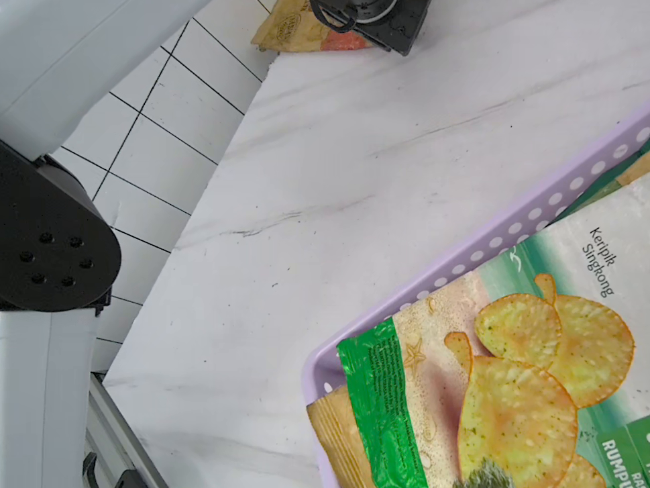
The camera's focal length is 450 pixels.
- Checking: how far is pixel x=394, y=480 from my camera right now? (Unit: m) Roughly is fine.
- 0.24 m
- What's the camera depth reading for pixel x=566, y=366? (Unit: m) Roughly is fine.
- 0.20 m
- How far is pixel x=56, y=391 from where the picture was taken? (Unit: m) Roughly is fine.
- 0.30 m
- Is pixel x=173, y=58 farther from the camera than pixel x=76, y=403, or is it the other way around?
- pixel x=173, y=58
